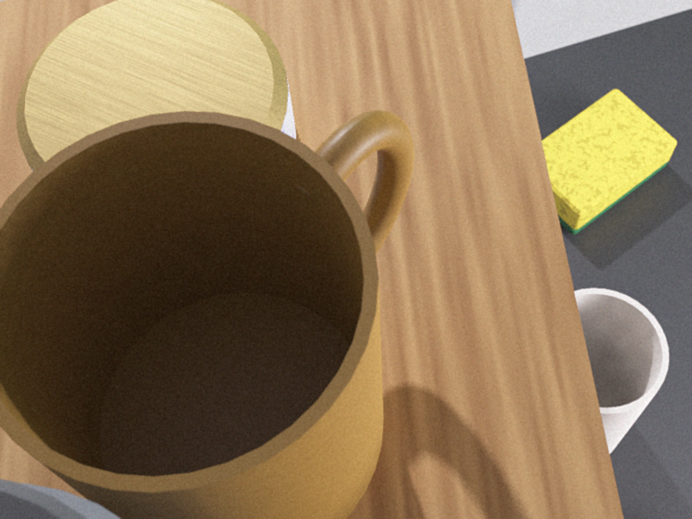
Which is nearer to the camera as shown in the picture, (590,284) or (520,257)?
(520,257)

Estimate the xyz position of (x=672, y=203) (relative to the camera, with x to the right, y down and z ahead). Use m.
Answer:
(0.223, -0.038, 0.661)

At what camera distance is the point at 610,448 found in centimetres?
55.7

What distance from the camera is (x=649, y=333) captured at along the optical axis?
0.510 metres

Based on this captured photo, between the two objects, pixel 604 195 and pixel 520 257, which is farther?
pixel 604 195

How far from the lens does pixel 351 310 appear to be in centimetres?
25.9

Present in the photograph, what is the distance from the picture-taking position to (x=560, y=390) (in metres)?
0.285

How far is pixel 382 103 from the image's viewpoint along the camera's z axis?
334mm

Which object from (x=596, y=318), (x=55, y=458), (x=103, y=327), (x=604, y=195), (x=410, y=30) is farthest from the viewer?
(x=604, y=195)

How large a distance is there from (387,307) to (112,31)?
12.4 centimetres

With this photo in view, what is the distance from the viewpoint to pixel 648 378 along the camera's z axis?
52.1cm

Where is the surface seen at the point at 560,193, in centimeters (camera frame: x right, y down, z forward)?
(14.1, -4.3, 63.6)

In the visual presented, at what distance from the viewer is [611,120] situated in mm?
658

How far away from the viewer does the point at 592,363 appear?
59.3 cm

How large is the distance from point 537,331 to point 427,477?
5.6cm

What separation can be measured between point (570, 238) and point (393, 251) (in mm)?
371

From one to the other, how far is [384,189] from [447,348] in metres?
0.056
